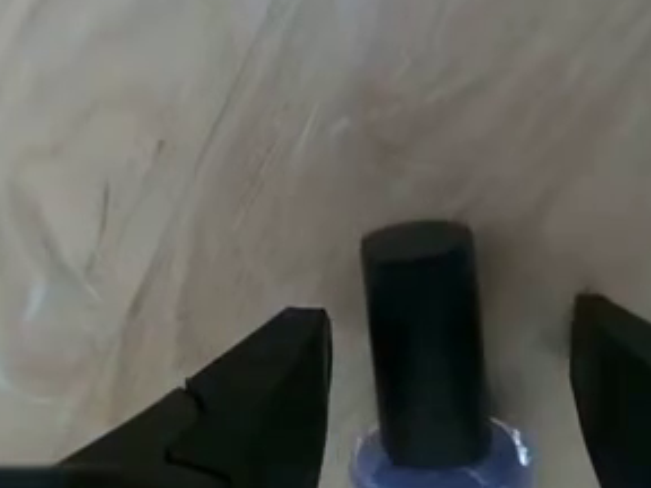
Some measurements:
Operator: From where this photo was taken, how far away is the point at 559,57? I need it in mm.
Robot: About 92 mm from the camera.
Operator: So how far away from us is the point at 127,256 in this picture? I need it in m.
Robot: Approximately 0.121 m.
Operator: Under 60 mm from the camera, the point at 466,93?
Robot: no
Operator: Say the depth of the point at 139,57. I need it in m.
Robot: Maybe 0.107 m.
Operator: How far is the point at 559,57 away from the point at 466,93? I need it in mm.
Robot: roughly 13 mm
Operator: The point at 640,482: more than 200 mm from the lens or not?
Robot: no
